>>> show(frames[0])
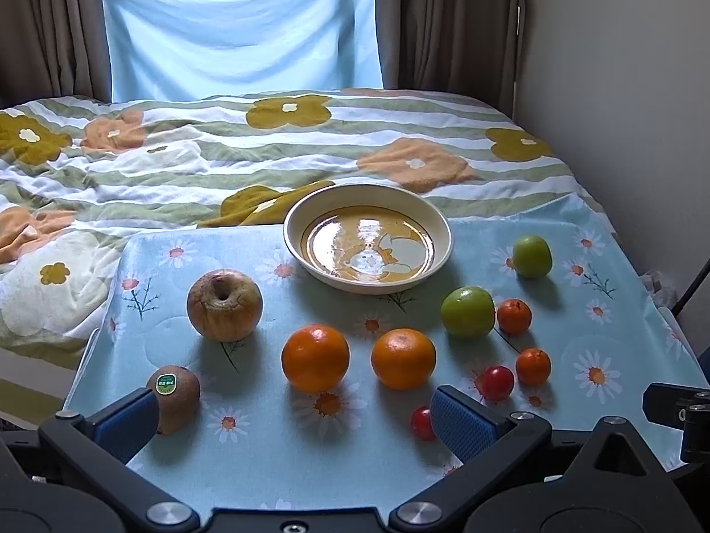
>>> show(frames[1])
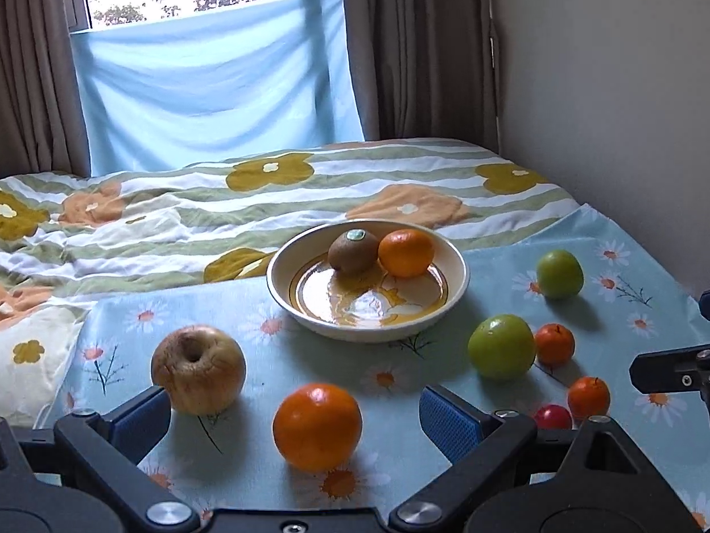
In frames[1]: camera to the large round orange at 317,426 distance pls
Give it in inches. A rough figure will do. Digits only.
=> 10
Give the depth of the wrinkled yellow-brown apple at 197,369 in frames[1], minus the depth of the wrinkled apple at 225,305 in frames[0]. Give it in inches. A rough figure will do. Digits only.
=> -4
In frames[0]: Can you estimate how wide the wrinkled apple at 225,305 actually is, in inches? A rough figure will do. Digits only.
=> 3
